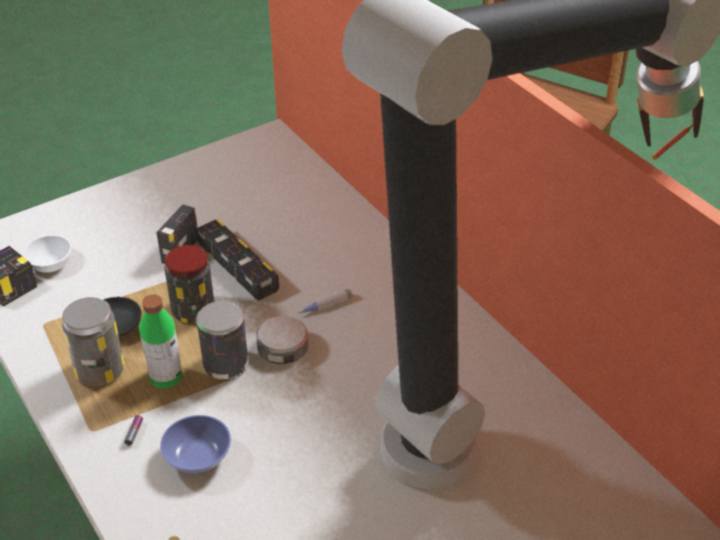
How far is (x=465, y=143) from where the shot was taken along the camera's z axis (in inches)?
67.56

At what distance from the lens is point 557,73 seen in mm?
3929

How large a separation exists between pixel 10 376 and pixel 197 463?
38.1 centimetres

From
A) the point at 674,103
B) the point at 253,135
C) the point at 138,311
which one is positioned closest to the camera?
the point at 674,103

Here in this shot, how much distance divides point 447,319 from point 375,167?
0.68 meters

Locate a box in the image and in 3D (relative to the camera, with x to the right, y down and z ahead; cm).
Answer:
(177, 230), at (-32.3, -6.9, 192.7)

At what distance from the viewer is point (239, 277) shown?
1904 mm

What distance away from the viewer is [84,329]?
165.2 cm

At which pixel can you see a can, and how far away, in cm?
[282,339], 176.5 cm

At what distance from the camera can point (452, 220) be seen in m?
1.28

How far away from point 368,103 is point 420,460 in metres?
0.68

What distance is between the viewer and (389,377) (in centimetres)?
155.8

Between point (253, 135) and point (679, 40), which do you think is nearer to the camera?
point (679, 40)

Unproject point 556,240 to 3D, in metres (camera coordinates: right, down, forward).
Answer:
(0.290, -0.043, 1.604)

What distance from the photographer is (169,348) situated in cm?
168.6

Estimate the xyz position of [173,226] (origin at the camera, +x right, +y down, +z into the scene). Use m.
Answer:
(-0.330, -0.077, 1.922)

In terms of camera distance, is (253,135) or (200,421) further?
(253,135)

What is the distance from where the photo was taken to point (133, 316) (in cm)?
184.8

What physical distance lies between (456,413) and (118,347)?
1.854 ft
